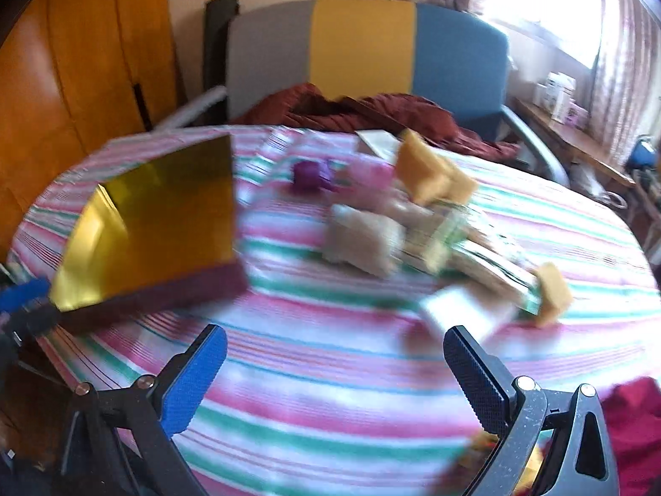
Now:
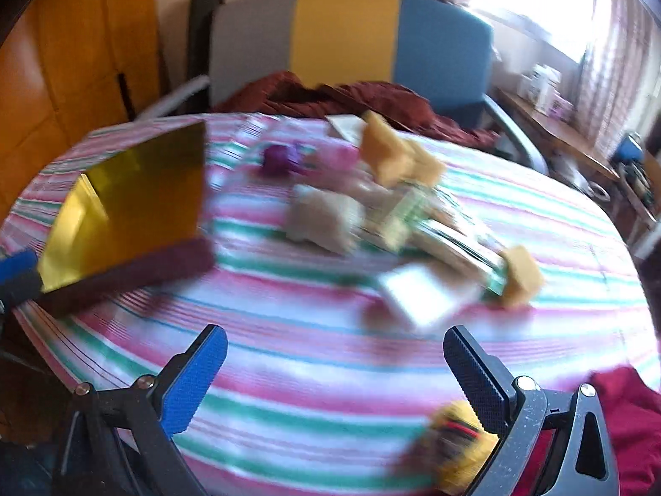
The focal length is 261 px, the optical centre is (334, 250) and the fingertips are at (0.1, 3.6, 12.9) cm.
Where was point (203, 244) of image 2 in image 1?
[233, 264]
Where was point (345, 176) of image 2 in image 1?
[379, 195]
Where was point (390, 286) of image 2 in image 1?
[431, 309]
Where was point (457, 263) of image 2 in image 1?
[493, 284]
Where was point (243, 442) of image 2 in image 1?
[282, 469]
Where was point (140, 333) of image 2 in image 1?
[168, 357]
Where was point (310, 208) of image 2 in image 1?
[349, 230]
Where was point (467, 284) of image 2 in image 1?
[502, 304]
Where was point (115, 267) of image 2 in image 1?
[139, 288]
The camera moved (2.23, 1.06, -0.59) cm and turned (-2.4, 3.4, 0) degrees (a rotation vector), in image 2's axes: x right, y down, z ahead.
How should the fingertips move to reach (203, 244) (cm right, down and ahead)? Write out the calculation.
Same point in image 1: (233, 264)
Lens distortion: too large to triangulate
Depth by eye ≈ 21.3 cm
Right of the camera ≈ -11.8 cm
Down from the camera ≈ -0.5 cm
From the fingertips = (right, down, depth) − fingertips = (-11.8, -0.5, 21.3) − (0.1, 3.6, 12.9) = (-11.9, -4.1, 8.4) cm
Would the fingertips close on that exact spot? no
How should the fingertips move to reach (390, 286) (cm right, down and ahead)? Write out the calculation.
Same point in image 1: (431, 309)
Lens distortion: too large to triangulate
Depth by eye ≈ 21.7 cm
Right of the camera ≈ 4.8 cm
Down from the camera ≈ 3.1 cm
From the fingertips = (right, down, depth) − fingertips = (4.8, 3.1, 21.7) − (0.1, 3.6, 12.9) = (4.7, -0.5, 8.8) cm
Would the fingertips close on that exact spot? no
